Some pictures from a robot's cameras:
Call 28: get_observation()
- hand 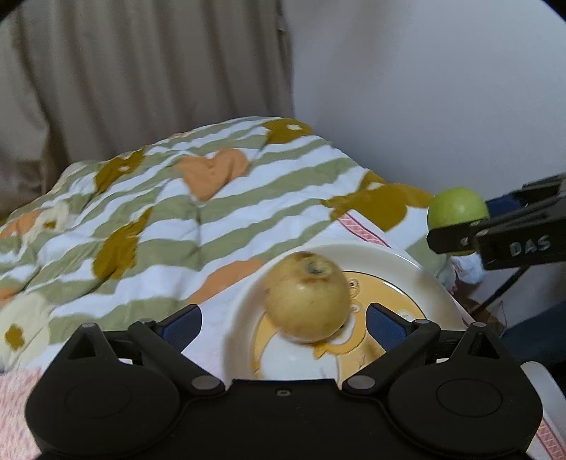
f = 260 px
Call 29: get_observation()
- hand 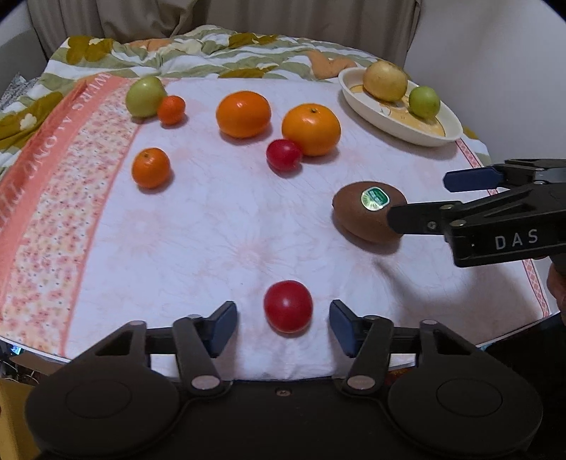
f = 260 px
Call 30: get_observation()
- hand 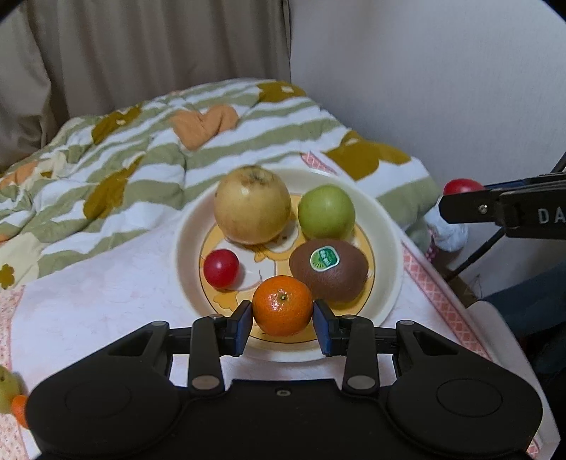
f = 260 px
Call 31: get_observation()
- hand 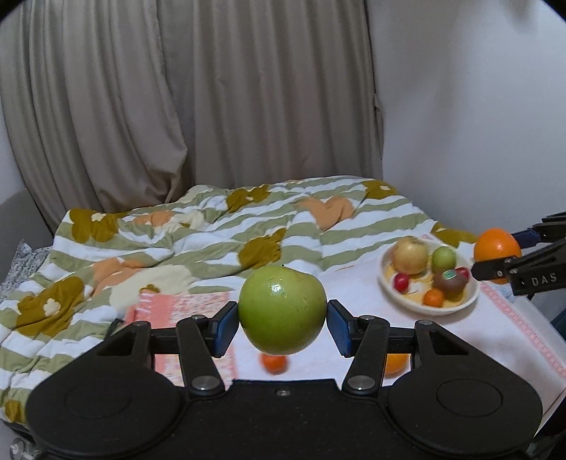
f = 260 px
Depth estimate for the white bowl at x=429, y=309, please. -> 342 mm
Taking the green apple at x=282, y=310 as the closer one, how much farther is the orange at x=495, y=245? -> 62 mm
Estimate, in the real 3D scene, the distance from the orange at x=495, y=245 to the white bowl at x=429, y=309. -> 180 mm
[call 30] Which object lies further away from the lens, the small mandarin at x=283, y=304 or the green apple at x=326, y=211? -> the green apple
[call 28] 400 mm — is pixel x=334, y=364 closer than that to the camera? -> yes
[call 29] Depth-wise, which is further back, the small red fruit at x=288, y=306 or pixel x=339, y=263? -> pixel x=339, y=263
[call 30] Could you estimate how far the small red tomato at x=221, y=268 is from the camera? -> 209 mm
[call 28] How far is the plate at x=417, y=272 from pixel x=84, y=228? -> 808 mm
